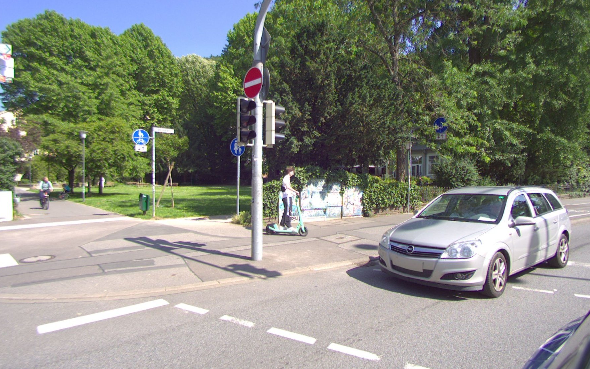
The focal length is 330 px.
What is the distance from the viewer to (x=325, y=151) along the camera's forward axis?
13.0 metres

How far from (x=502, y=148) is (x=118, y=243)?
20.8 meters

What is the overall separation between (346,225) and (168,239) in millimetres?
5351

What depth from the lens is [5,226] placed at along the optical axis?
1066 centimetres

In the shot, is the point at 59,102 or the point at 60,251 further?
the point at 59,102

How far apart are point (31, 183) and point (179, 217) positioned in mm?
57767

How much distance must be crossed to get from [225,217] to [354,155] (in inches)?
246

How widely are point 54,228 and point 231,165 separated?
57634 mm

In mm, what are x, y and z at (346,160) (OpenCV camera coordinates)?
(2054, -908, 13311)

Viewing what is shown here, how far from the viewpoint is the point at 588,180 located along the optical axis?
2475cm

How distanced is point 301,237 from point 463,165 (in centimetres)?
1240

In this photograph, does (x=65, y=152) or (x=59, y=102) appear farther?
(x=59, y=102)

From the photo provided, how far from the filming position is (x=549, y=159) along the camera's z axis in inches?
794

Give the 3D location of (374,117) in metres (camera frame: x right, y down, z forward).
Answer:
(2.64, -2.14, 11.12)

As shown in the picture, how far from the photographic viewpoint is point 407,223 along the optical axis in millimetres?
5721

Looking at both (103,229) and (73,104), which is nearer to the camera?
(103,229)

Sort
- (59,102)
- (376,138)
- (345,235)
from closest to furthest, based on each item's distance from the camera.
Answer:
(345,235) < (376,138) < (59,102)

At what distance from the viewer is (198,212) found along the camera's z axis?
1428 centimetres

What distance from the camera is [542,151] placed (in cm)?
2053

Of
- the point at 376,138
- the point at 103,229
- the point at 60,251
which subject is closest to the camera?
the point at 60,251

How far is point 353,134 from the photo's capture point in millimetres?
11584

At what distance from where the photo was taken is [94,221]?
11905mm

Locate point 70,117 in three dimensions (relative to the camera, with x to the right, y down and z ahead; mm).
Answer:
(-18871, -5374, 27207)
